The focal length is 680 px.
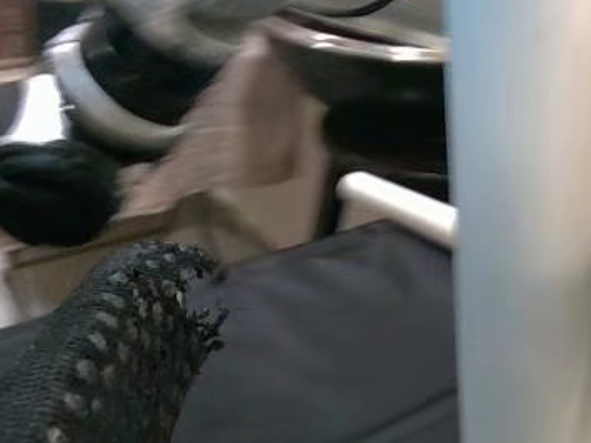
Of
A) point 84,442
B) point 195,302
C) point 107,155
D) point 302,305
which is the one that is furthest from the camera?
point 302,305

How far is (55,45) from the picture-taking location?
307 millimetres

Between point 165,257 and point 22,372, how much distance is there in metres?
0.026

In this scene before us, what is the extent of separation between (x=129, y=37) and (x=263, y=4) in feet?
0.207

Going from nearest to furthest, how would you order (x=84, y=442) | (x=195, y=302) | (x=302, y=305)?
1. (x=84, y=442)
2. (x=195, y=302)
3. (x=302, y=305)

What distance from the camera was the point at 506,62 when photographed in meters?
0.090

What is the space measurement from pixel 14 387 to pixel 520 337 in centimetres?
6.7

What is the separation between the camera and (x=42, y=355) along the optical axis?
7.0 cm

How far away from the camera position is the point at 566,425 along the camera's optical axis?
0.313 feet

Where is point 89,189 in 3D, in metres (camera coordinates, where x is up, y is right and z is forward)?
(0.014, -0.093, 0.312)

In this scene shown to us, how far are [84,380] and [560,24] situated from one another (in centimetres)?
7.2

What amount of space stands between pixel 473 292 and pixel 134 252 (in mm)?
50

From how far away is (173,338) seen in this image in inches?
3.42

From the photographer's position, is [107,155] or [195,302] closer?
[195,302]

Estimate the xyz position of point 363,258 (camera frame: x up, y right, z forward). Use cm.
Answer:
(-3.1, 5.5, 54.2)

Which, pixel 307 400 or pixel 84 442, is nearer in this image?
pixel 84 442

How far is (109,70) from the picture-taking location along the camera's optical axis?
29.4cm

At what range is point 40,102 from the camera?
319 millimetres

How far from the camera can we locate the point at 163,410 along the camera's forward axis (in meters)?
0.082

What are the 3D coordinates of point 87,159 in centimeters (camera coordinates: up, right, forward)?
(2.7, -9.3, 31.0)

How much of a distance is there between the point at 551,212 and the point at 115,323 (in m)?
0.060

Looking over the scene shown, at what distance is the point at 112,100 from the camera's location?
0.300 meters

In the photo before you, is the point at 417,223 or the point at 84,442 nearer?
the point at 84,442
